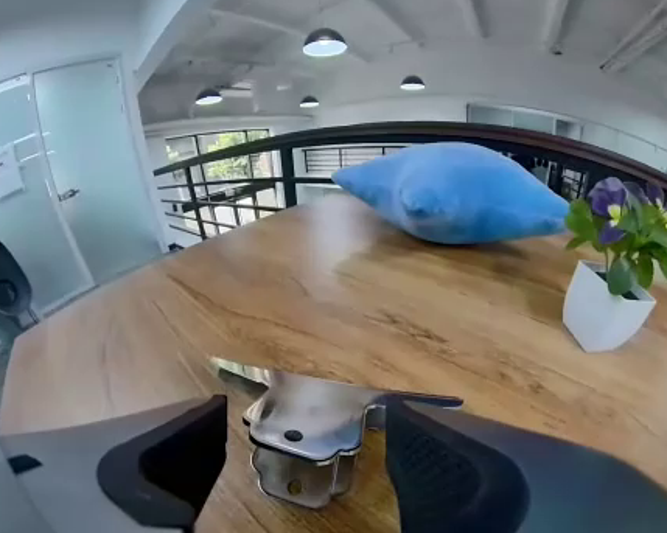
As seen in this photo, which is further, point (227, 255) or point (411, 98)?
point (411, 98)

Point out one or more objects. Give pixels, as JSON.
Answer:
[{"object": "metal bracket", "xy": [308, 438]}]

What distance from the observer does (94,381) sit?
129 millimetres

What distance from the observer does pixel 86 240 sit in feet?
5.48

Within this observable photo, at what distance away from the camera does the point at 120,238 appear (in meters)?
1.99

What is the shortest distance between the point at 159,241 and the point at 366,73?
598.5 cm

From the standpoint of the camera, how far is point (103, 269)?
1.88 metres

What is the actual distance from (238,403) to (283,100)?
688.6 cm

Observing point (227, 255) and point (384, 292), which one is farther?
point (227, 255)

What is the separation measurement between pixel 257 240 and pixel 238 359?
269 millimetres

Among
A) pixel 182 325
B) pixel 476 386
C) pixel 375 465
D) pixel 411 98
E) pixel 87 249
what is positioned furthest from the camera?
pixel 411 98

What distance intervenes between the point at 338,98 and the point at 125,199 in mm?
5899

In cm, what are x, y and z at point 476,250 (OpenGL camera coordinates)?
(22.3, 2.7, -34.3)

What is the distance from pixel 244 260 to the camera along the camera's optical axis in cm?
32.9

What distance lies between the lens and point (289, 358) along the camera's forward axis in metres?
0.17

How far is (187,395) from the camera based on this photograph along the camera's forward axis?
5.31 inches

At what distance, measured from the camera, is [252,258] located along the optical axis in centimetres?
33.4

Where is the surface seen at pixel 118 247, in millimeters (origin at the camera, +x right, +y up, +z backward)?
(-2386, 262, -1994)
